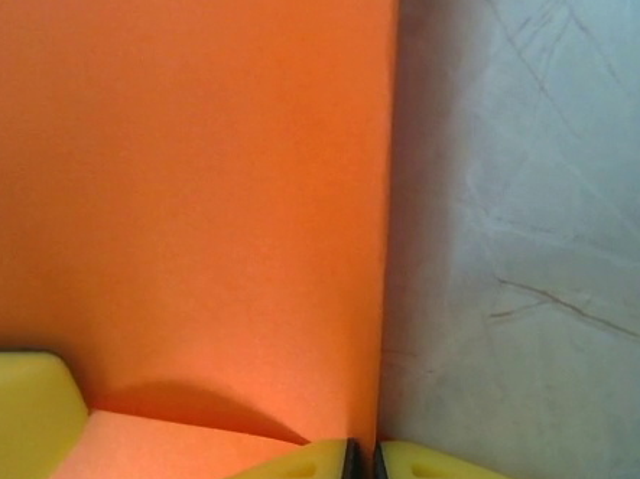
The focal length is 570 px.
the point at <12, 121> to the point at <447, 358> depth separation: 2.1 centimeters.
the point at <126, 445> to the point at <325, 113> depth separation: 3.7 centimeters.
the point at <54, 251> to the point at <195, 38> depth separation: 2.2 centimeters.
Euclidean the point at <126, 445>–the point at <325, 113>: 7.9 centimeters.
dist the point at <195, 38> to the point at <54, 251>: 4.8 centimeters.
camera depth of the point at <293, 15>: 7.5 centimeters.
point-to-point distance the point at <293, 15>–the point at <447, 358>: 5.1 centimeters.
